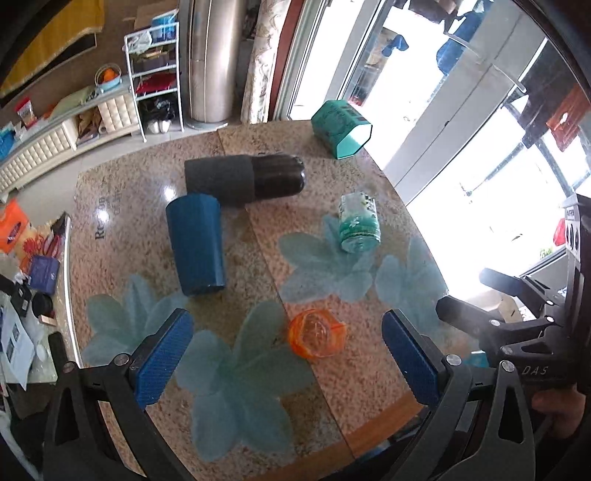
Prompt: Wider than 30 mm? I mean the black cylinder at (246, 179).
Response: Yes.

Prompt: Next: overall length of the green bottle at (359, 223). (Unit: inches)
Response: Physically, the green bottle at (359, 223) is about 3.8 in in length.

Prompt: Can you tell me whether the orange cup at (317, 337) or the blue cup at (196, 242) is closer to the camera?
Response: Out of the orange cup at (317, 337) and the blue cup at (196, 242), closest to the camera is the blue cup.

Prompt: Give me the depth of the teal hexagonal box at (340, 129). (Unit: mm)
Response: From where the picture was taken, the teal hexagonal box at (340, 129) is about 383 mm away.

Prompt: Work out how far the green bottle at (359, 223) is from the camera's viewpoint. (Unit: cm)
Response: The range from the camera to the green bottle at (359, 223) is 31.3 cm.

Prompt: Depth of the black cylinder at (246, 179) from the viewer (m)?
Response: From where the picture was taken, the black cylinder at (246, 179) is about 0.293 m away.

